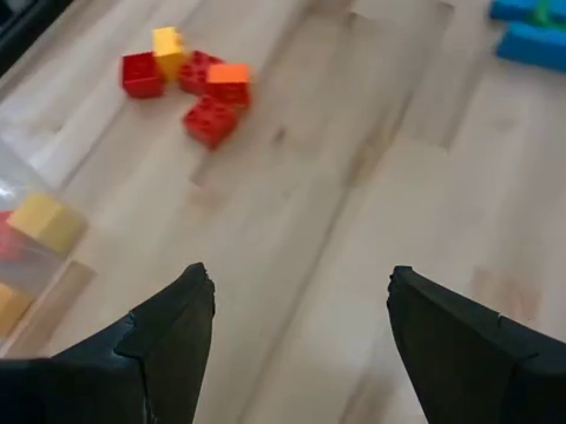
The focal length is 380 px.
Can you estimate how wide the yellow block at pixel (43, 218) actually is, in cm? No need to be exact. Digits only.
3
So how long's the yellow block at pixel (43, 218), in cm? No need to be exact. Digits only.
5
At what distance from the camera does the yellow block at pixel (43, 218) appear, in cm? No need to be exact. Digits only.
27
